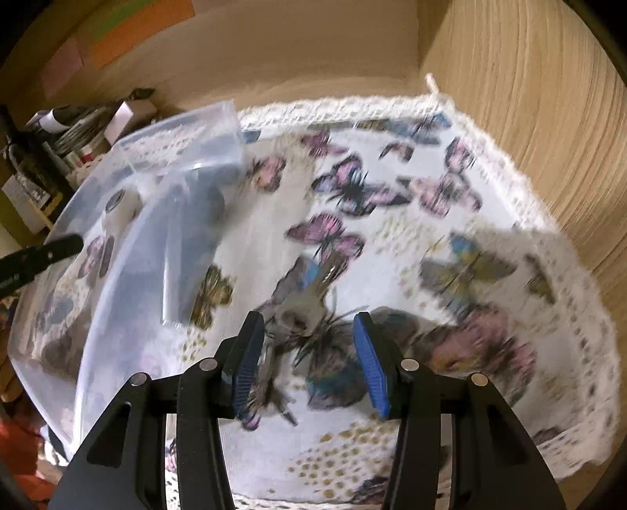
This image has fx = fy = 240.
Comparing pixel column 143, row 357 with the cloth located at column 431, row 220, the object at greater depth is the cloth located at column 431, row 220.
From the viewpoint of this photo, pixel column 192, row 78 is 268 mm away.
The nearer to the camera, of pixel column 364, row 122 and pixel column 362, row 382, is pixel column 362, row 382.
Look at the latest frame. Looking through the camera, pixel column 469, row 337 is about 112 mm away.
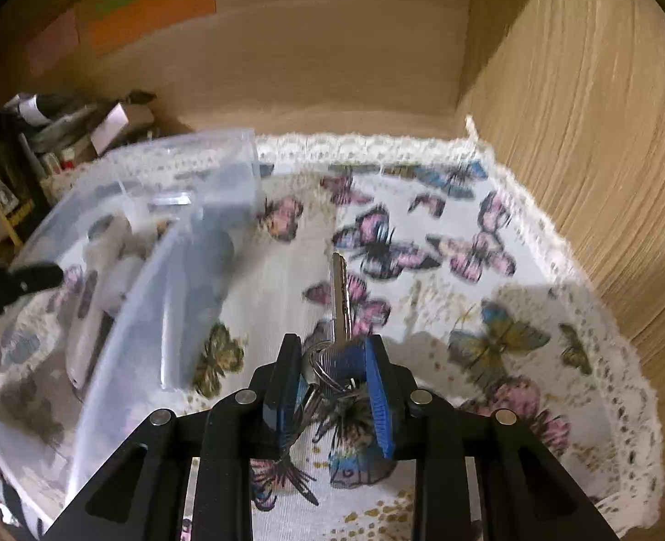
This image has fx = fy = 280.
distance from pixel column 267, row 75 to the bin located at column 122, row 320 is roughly 344 mm
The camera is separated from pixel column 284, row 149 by 293 mm.
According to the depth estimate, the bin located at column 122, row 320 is 83 mm from the camera.
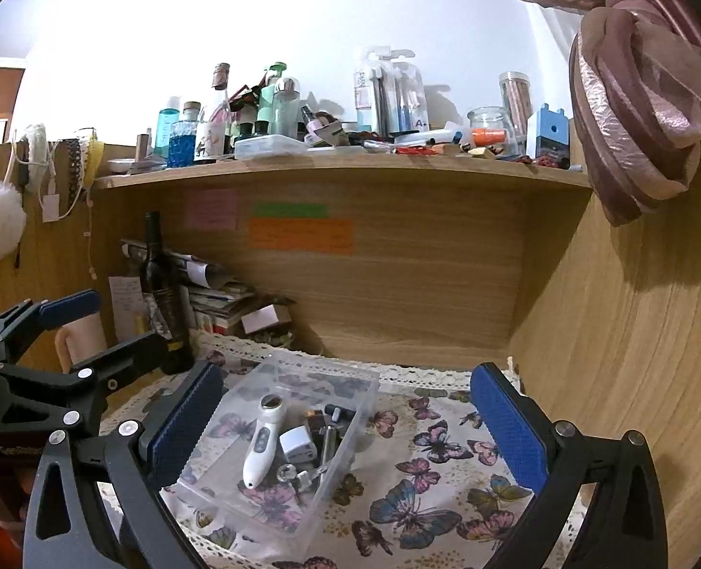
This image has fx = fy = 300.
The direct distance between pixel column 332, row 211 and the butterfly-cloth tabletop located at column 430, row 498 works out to 471 mm.
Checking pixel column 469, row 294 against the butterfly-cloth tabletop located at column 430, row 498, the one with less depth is the butterfly-cloth tabletop located at column 430, row 498.
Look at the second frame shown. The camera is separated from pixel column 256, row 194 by 229 mm.
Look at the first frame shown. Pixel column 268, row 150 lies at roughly 246 mm from the camera.
